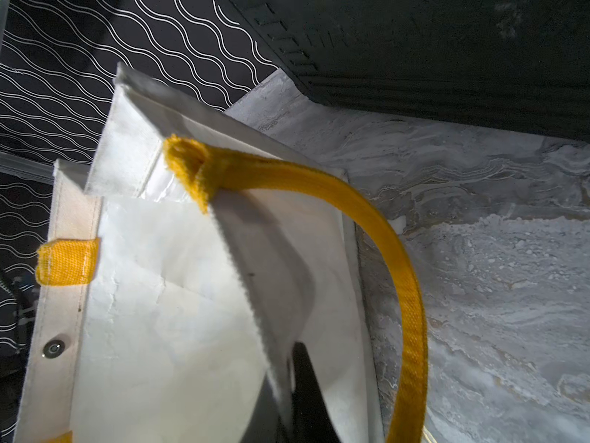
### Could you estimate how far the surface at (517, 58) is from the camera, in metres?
Maybe 0.142 m.

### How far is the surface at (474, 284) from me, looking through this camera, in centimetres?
Maybe 21.1 cm.

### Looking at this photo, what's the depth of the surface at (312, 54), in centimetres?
I'd say 23.2 cm.

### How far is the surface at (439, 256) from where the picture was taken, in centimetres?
23.0 cm from the camera.

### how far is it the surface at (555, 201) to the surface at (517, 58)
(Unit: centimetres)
Best guess: 11.3 cm.

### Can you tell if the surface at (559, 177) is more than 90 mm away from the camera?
Yes.

